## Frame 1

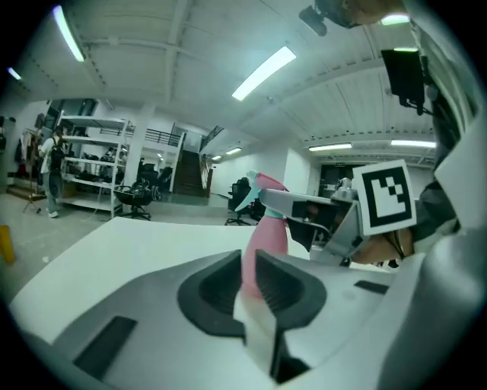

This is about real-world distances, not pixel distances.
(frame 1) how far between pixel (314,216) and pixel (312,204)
approx. 0.6 in
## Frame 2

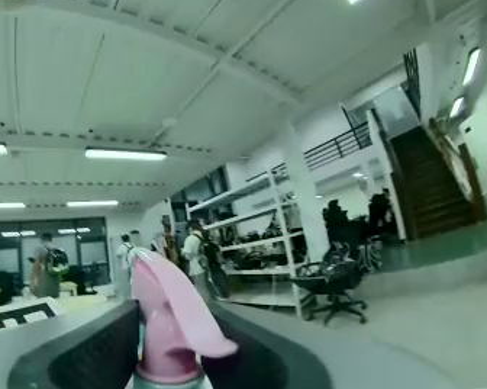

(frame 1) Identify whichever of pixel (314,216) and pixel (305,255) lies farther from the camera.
pixel (305,255)
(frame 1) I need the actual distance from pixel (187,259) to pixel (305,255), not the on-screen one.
approx. 15.7 in
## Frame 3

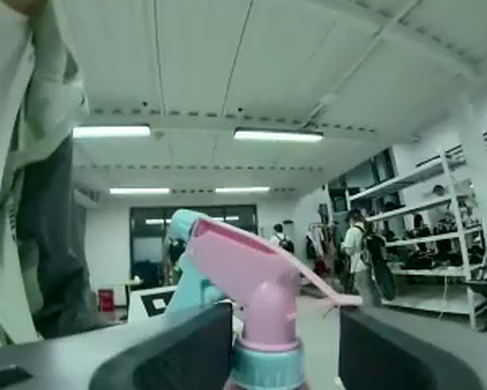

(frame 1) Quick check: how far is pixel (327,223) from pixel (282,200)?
approx. 2.7 in
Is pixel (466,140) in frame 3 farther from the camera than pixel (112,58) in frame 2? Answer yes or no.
yes
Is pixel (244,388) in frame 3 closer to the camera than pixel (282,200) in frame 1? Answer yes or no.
yes
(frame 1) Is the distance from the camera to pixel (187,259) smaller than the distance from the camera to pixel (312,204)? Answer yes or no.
no
